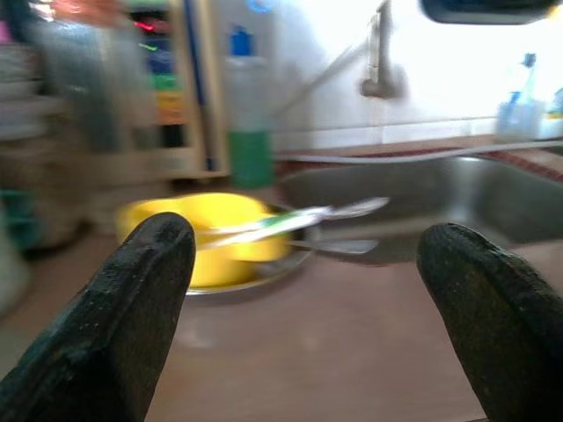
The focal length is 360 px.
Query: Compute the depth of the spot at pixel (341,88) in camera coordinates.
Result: 64.1 centimeters
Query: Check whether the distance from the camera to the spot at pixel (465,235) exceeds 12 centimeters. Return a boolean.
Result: false
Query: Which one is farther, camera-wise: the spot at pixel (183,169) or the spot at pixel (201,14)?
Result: the spot at pixel (183,169)
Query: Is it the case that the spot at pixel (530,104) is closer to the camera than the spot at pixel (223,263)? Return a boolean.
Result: false
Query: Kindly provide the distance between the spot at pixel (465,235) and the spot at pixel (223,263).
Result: 18.4 centimeters
